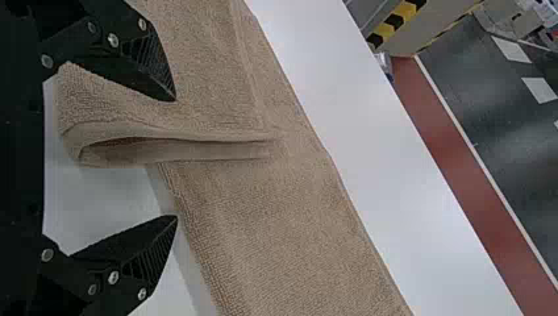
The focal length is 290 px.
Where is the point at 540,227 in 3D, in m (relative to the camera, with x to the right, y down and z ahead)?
(2.473, 0.677, 2.729)

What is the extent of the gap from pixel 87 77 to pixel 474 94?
160.65 inches

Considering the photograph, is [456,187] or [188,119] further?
[456,187]

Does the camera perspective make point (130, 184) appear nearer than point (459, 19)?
Yes

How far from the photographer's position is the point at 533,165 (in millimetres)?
3435

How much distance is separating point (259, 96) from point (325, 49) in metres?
0.182

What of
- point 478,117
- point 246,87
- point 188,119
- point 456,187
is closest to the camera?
point 188,119

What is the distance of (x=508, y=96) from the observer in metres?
4.227

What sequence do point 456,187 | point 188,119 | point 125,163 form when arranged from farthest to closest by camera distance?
point 456,187, point 188,119, point 125,163

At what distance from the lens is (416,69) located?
2757 millimetres

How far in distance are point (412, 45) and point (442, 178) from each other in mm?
2475

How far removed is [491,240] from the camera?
6.932 ft

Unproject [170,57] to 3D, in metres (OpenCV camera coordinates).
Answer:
(-0.102, -0.090, 0.258)

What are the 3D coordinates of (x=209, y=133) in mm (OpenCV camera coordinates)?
(-61, -19, 237)

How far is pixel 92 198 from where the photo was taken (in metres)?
0.192

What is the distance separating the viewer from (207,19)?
0.980 ft

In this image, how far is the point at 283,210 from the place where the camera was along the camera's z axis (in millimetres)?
255

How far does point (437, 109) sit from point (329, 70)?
2609 mm

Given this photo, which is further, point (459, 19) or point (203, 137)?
point (459, 19)

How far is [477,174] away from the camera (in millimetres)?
2473

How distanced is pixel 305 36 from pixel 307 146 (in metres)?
0.198

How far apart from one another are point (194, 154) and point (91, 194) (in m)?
0.075

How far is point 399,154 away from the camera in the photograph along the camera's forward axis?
400mm
